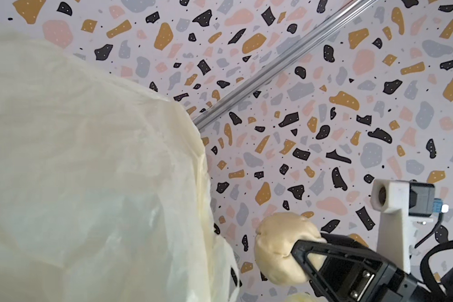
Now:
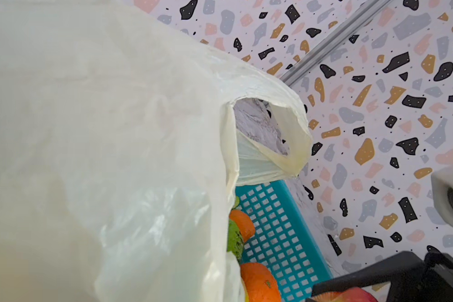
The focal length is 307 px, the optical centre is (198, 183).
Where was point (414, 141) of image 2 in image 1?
[301, 188]
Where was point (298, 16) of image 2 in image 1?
[209, 69]
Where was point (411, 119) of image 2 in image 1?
[299, 168]
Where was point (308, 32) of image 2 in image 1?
[219, 83]
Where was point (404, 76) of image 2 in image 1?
[295, 131]
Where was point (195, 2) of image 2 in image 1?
[110, 46]
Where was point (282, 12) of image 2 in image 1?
[195, 65]
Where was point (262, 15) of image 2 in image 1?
[176, 65]
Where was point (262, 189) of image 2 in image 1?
hidden
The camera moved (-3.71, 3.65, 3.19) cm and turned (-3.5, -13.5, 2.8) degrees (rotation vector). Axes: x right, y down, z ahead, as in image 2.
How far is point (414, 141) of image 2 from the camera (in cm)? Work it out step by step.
Same point in image 1: (301, 188)
Lens distortion: small
Without the rotation = (301, 188) rotated by (3.5, 13.5, -2.8) degrees = (390, 161)
Shift in x = 390 - 414 = -24 px
Pixels from centre = 390 - 198 = 192 px
Depth = (focal length × move right - pixels from centre × move ahead) / shift = (307 × (-3.71) - 192 × 3.19) / (-24) = (-1138.97 - 612.48) / (-24) = -1751.45 / (-24) = 73.0 cm
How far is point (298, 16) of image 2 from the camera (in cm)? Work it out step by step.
Same point in image 1: (209, 69)
Lens distortion: small, but non-square pixels can throw off triangulation
Depth ≈ 71.0 cm
